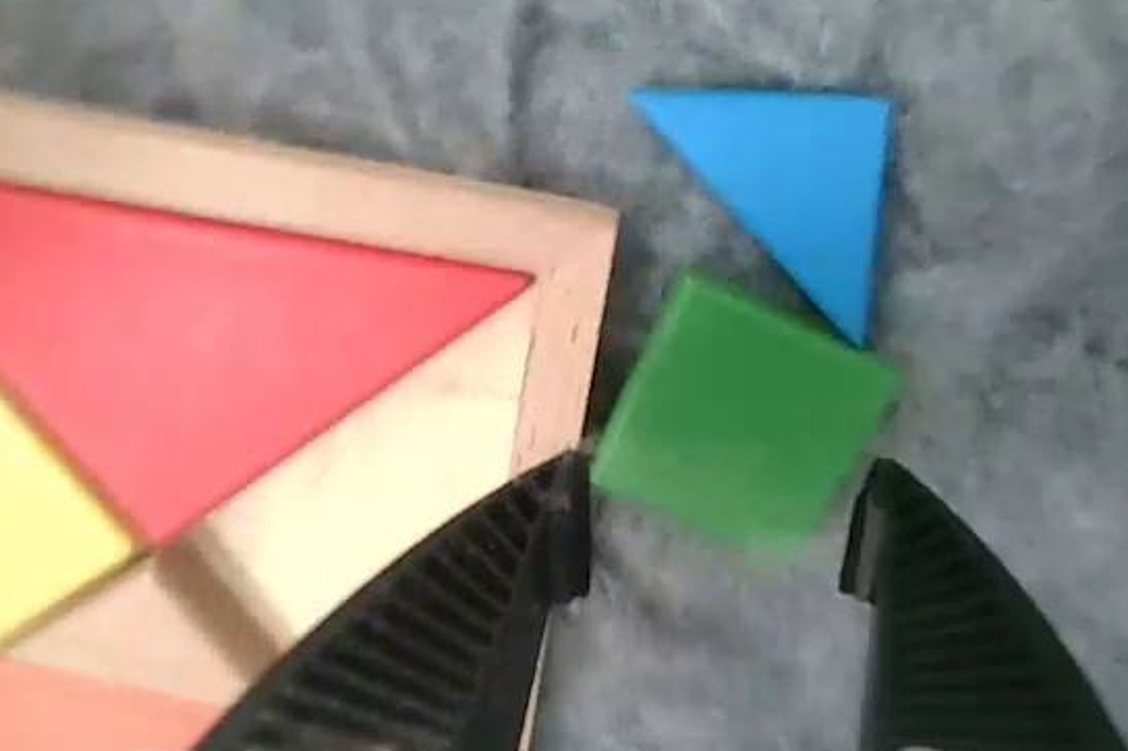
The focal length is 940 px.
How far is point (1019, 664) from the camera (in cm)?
8.9
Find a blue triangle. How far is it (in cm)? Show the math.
Pixel: (795, 158)
Opposite edges: (742, 224), (877, 100)
Span in pixels = √((877 - 742)² + (224 - 100)²) = 183 px
Physical span ≈ 2.4 cm
Distance from the camera = focal length · physical span / span in pixels = 940 · 2.4 / 183 = 12.3 cm
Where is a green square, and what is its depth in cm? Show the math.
Pixel: (743, 422)
Opposite edges: (635, 372), (849, 476)
Span in pixels = √((849 - 635)² + (476 - 372)²) = 238 px
Physical span ≈ 3.5 cm
Distance from the camera = focal length · physical span / span in pixels = 940 · 3.5 / 238 = 13.8 cm
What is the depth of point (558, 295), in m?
0.13
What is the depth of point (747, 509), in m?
0.14
